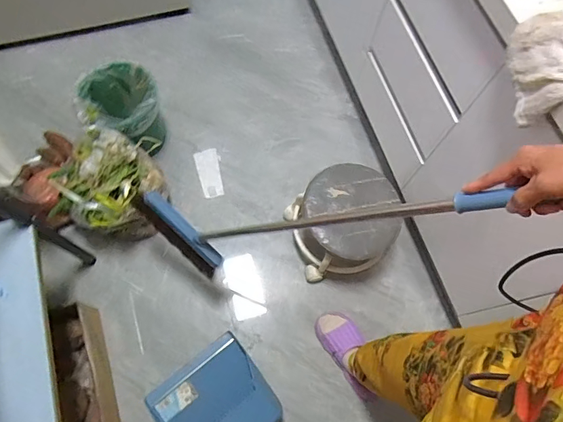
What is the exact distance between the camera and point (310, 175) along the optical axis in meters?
1.430

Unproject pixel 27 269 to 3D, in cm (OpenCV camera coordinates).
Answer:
(-56.0, 12.9, 89.8)

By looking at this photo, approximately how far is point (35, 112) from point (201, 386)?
1.177 m

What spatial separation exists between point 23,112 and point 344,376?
1444 mm

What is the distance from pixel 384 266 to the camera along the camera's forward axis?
4.306 ft

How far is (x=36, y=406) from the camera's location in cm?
82.1

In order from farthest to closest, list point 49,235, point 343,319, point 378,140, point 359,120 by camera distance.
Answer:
point 359,120 → point 378,140 → point 343,319 → point 49,235

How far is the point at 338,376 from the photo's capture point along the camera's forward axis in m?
1.182

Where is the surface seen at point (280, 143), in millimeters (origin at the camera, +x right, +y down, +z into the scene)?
(-4, -247, 1490)

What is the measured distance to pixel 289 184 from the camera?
1.419m

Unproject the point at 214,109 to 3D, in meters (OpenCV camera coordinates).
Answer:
(-0.250, -0.379, 1.525)

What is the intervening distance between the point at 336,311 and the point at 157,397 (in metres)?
0.561

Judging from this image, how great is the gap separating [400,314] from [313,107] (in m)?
0.806

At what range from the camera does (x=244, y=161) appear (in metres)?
1.459

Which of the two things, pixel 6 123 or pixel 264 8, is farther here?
pixel 264 8

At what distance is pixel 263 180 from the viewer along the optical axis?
1421 millimetres

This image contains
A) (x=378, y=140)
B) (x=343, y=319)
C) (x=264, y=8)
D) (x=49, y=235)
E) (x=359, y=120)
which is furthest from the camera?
(x=264, y=8)

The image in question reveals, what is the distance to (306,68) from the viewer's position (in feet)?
5.252

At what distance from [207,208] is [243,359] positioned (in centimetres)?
52.4

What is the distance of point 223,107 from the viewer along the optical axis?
153.1 cm

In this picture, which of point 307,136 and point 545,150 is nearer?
point 545,150

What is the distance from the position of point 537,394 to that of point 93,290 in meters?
1.261

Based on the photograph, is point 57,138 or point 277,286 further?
point 57,138
